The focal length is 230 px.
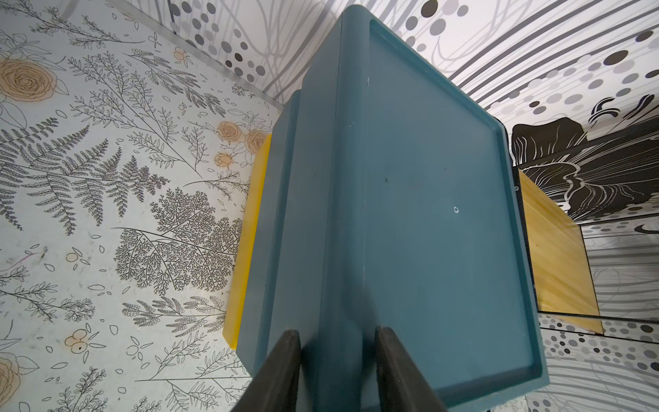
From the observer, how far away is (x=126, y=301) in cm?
21.7

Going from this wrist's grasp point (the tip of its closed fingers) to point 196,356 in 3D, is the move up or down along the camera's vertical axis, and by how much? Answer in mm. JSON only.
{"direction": "down", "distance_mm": 93}

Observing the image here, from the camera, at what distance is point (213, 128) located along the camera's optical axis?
0.958 ft

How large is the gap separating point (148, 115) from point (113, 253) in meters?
0.14

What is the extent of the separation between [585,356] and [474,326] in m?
0.76

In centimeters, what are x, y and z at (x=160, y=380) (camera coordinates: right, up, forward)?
(-16.5, -15.4, 21.9)

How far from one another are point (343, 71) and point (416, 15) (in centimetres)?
20.8

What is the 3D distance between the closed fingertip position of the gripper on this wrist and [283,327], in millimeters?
32

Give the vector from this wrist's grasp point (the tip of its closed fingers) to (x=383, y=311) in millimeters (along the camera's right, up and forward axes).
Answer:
(22, 6, 9)

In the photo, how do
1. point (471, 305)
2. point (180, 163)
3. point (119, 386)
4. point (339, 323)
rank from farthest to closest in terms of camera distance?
1. point (180, 163)
2. point (119, 386)
3. point (471, 305)
4. point (339, 323)

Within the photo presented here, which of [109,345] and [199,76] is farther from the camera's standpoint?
[199,76]

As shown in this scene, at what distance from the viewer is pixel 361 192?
4.11 inches

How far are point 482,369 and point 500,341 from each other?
0.03m

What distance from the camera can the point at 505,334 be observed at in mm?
157

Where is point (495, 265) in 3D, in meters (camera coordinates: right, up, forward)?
(0.119, -0.040, 0.169)

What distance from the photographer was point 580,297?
419 millimetres

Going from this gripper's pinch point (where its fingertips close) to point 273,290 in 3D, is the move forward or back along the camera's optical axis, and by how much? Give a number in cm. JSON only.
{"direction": "forward", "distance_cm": 4.8}

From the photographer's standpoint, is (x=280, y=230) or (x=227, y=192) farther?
(x=227, y=192)

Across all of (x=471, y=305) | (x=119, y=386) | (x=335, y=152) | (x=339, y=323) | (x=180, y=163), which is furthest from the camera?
(x=180, y=163)

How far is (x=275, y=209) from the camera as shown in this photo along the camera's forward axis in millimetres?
168

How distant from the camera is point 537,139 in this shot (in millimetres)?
373

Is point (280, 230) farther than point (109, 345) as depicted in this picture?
No

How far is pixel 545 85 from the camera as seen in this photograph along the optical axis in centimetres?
30.1

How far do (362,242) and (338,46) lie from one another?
0.360ft

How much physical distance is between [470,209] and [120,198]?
0.32 meters

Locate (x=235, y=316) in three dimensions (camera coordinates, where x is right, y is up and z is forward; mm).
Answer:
(-91, -95, 213)

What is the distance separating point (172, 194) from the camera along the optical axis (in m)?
0.25
